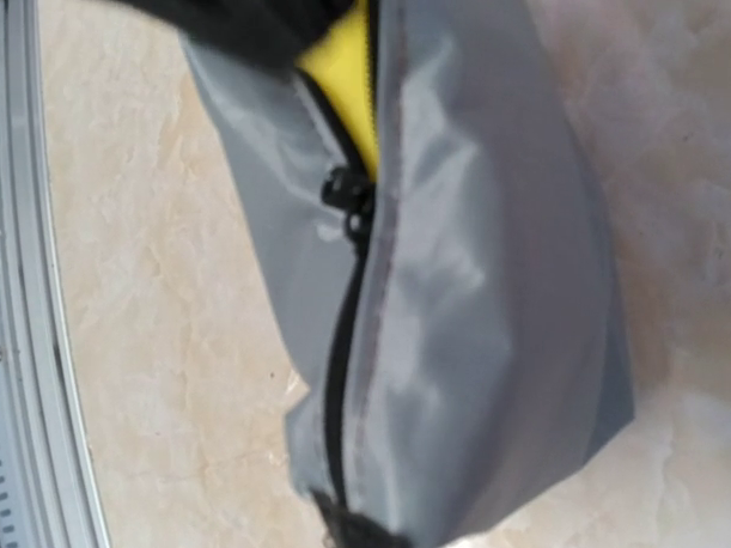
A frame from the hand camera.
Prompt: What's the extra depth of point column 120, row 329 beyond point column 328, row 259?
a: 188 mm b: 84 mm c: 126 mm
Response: a

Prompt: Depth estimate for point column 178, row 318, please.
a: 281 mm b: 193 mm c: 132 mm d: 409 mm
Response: a

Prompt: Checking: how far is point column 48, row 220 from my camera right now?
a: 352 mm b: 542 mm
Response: a

